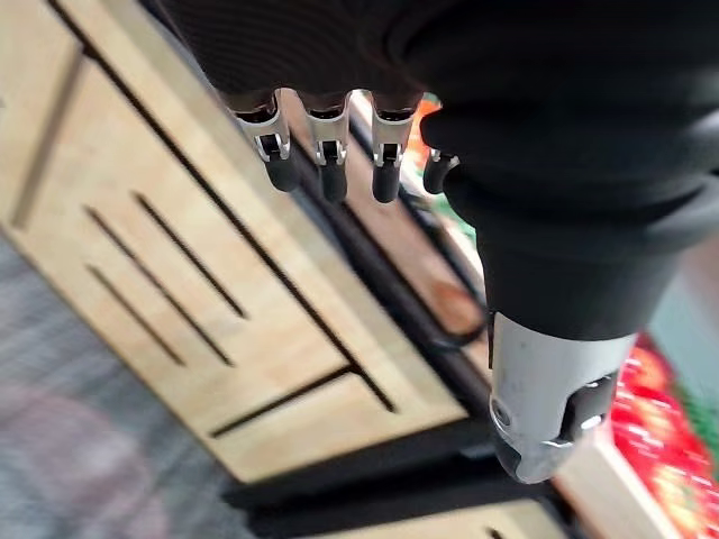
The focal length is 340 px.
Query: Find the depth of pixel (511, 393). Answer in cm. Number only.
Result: 8.6
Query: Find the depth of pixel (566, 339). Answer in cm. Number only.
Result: 6.7
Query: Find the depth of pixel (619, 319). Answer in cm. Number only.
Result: 6.2
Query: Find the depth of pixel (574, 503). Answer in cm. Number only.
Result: 28.3
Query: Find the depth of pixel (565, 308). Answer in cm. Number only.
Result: 6.3
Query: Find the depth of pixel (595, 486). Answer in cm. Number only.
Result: 26.6
